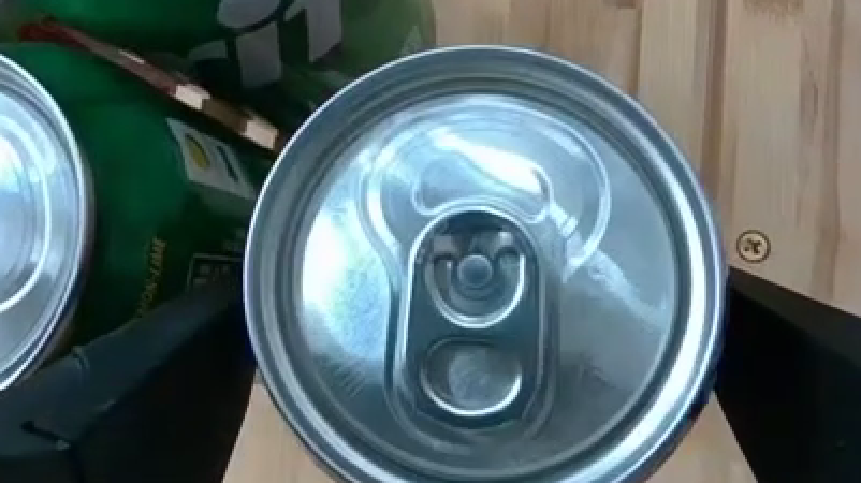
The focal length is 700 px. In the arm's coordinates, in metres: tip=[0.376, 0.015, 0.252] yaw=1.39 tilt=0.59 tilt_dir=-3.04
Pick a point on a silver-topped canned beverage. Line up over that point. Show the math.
Silver-topped canned beverage: at (486, 260)
Going straight down, the gripper lands at: (485, 299)
Error right in the picture ≈ 0.003 m
Error up in the picture ≈ 0.004 m
Picture right, in the arm's axes = (cos(yaw), sin(yaw)) = (cos(1.39), sin(1.39)) = (0.180, 0.984)
Picture up, in the arm's axes = (-sin(yaw), cos(yaw)) = (-0.984, 0.180)
Move = error right × picture right + error up × picture up = 0.003 × (0.180, 0.984) + 0.004 × (-0.984, 0.180) = (-0.003, 0.004) m
Target = tip + move = (0.376, 0.015) + (-0.003, 0.004) = (0.373, 0.019) m
Length of the move = √((-0.003)² + 0.004²) = 0.005 m
Lined up before the move (within 0.02 m)? 0.005 < 0.02, so yes
